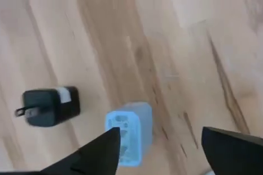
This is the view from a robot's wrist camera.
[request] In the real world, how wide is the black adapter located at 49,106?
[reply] Roughly 0.032 m.
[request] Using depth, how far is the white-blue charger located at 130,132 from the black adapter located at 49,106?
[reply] Roughly 0.074 m.
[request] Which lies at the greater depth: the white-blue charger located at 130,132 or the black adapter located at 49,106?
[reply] The black adapter.
